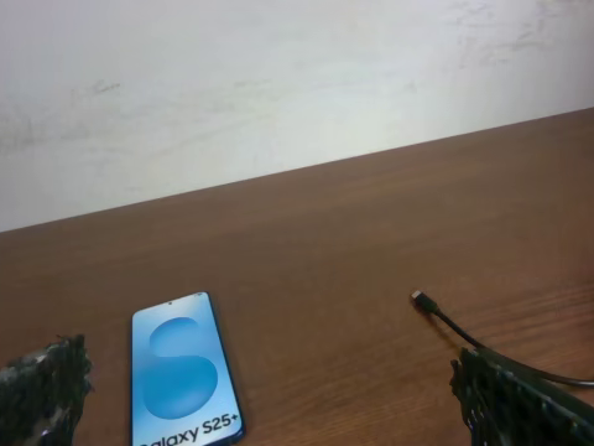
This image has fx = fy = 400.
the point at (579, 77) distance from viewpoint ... 0.737 metres.
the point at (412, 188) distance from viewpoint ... 0.556 metres.
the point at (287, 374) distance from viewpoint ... 0.306 metres.
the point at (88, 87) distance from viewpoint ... 0.520 metres.
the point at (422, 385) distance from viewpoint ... 0.287 metres.
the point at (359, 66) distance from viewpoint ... 0.613 metres.
